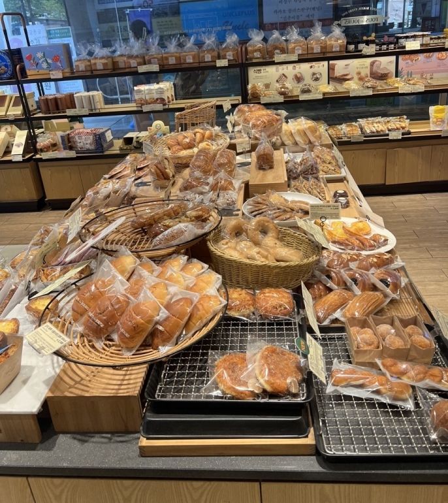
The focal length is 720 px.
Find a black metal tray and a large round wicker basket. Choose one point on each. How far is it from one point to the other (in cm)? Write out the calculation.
Black metal tray: pixel (220, 424), depth ≈ 154.8 cm
Large round wicker basket: pixel (266, 268), depth ≈ 189.1 cm
Difference in the image plane ≈ 34.8 cm
Depth difference = 189.1 - 154.8 = 34.3 cm
Straight-line distance = √(difference in the image plane² + depth difference²) = √(34.8² + 34.3²) = 48.9 cm
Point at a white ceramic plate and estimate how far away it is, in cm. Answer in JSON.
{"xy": [288, 198], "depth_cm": 263.8}
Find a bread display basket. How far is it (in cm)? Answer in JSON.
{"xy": [110, 347], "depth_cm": 163.5}
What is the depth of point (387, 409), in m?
1.55
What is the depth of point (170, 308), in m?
1.64
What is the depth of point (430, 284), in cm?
344.2
